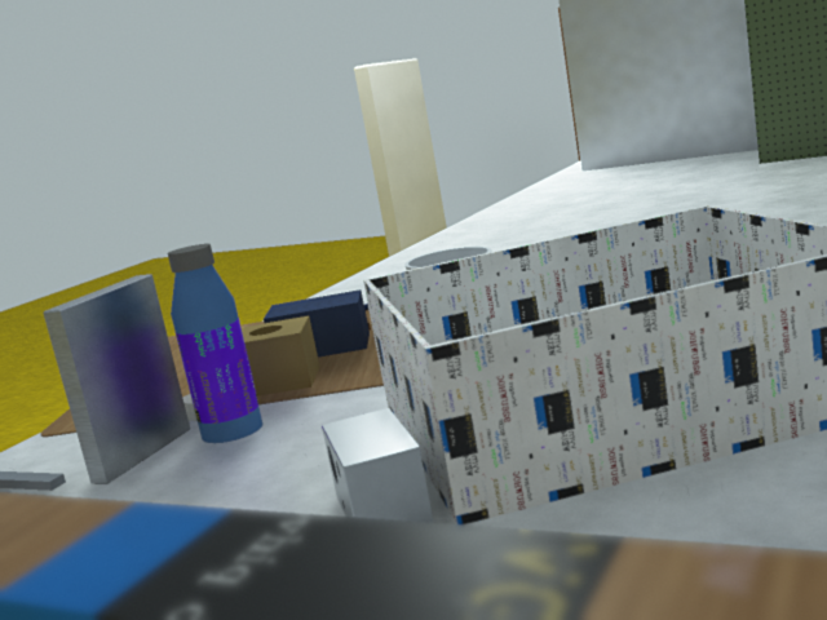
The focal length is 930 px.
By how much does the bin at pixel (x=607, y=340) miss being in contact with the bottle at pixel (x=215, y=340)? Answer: About 93 millimeters.
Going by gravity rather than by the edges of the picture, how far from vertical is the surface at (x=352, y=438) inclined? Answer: About 90 degrees.
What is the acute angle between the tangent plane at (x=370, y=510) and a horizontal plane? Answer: About 90 degrees.
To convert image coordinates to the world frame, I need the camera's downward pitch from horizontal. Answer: About 13 degrees.
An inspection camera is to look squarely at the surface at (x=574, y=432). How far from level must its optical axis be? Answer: About 0 degrees.
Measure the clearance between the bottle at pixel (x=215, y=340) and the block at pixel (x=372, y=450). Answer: About 149 millimeters.
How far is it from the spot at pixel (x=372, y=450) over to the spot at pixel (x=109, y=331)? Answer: About 248 millimeters.
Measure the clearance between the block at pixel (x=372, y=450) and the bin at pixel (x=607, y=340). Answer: About 11 millimeters.
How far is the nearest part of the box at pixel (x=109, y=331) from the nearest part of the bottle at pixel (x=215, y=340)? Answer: About 18 millimeters.
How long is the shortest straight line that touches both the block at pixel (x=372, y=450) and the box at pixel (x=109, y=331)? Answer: About 180 millimeters.
